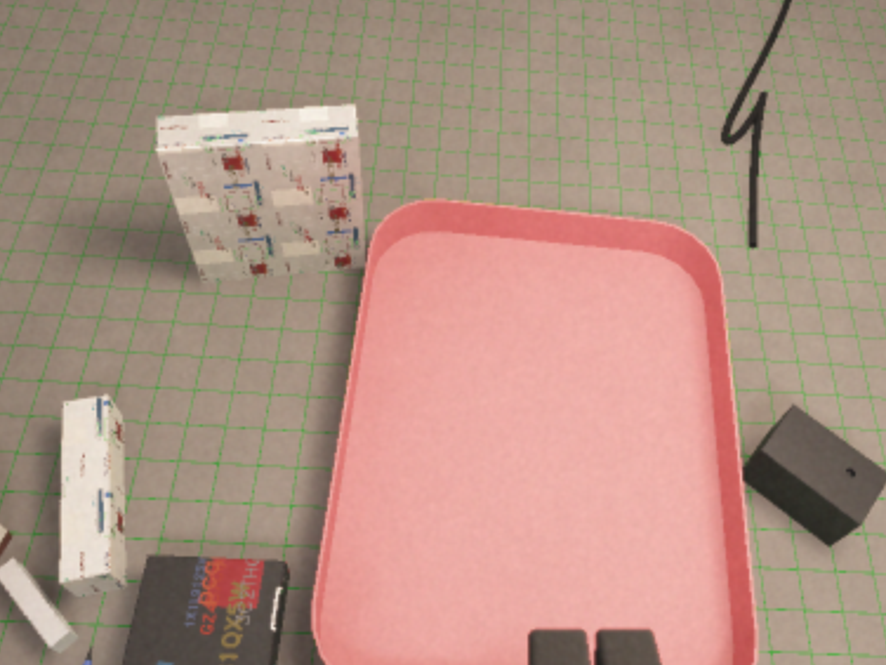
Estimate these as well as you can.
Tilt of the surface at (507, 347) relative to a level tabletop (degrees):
0
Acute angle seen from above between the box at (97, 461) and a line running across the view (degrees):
78
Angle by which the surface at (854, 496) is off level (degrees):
0
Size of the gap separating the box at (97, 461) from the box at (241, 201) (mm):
100
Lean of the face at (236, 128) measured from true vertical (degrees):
90
